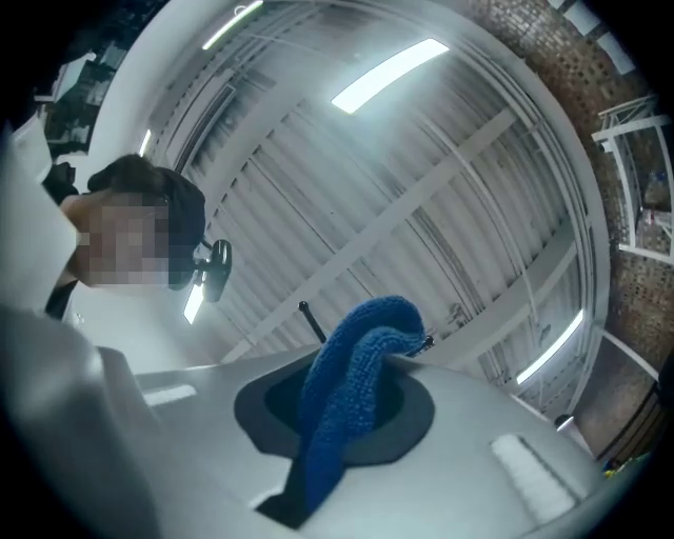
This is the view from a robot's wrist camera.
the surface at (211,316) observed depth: 2.048 m
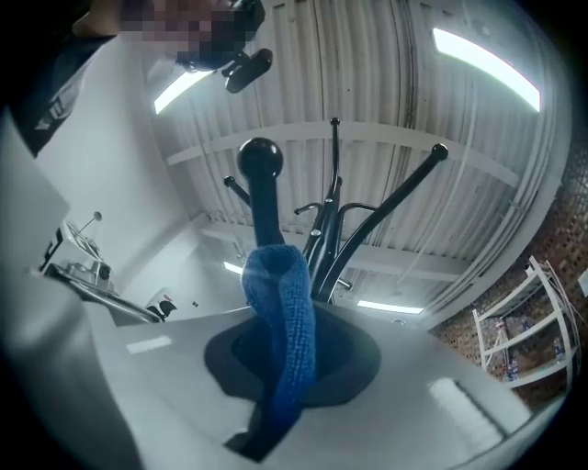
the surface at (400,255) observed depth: 1.685 m
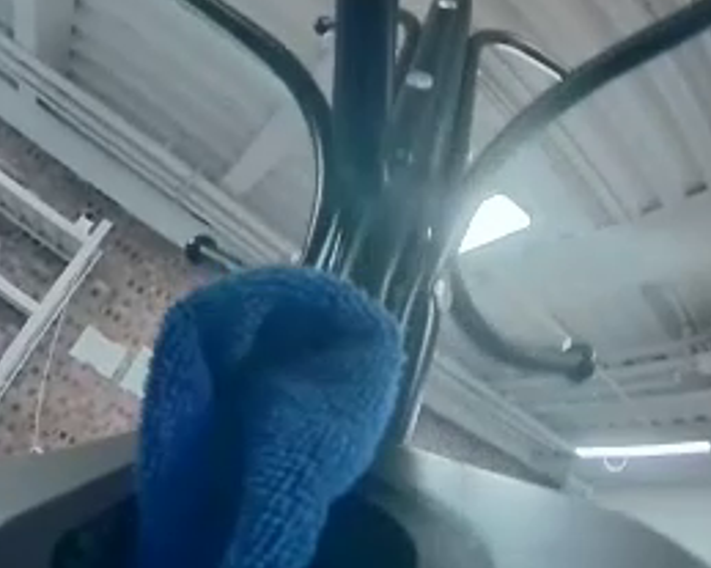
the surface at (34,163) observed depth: 1.998 m
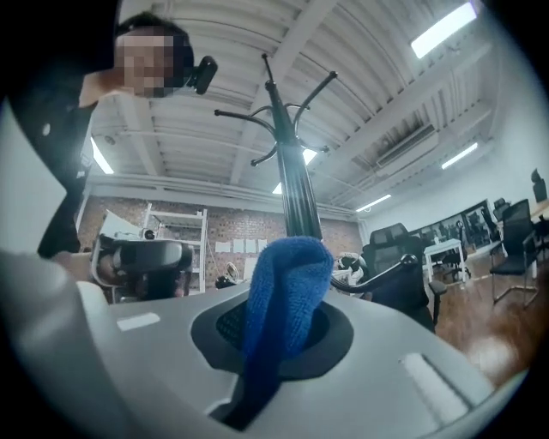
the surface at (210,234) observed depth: 2.361 m
